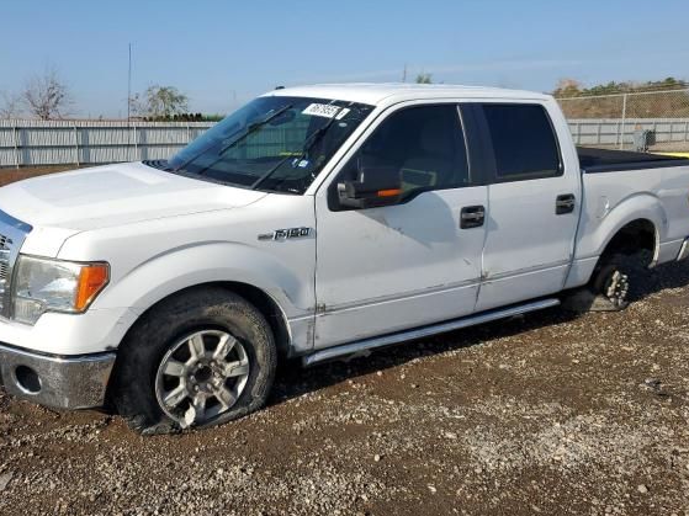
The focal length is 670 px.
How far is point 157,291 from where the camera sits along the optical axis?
10.8 feet

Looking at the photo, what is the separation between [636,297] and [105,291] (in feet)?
17.1

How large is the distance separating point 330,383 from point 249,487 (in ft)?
4.20

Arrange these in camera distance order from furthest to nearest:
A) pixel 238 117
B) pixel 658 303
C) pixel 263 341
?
pixel 658 303, pixel 238 117, pixel 263 341

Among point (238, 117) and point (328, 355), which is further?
point (238, 117)

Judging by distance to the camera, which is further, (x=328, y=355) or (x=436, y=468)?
(x=328, y=355)

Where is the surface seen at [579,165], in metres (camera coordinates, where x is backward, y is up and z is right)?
(-5.27, 0.72, 1.83)

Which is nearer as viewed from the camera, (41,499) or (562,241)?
(41,499)

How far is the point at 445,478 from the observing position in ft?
10.8

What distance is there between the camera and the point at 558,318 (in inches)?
232

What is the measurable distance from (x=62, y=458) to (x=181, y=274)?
114 centimetres

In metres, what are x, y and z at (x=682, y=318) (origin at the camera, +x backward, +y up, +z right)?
(-5.90, -0.53, 2.94)

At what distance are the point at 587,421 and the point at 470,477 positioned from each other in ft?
3.37

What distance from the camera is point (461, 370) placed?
4656mm

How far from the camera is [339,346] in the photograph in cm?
409

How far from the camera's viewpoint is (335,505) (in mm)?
3047

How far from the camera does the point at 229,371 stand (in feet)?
12.0

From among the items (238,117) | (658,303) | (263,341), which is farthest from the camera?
(658,303)

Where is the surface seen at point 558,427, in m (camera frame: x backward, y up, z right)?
(-3.87, -0.98, 1.23)

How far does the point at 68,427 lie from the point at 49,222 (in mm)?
1210

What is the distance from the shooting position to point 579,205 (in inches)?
202

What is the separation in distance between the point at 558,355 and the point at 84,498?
3.45m

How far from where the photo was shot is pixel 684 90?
19.2 m
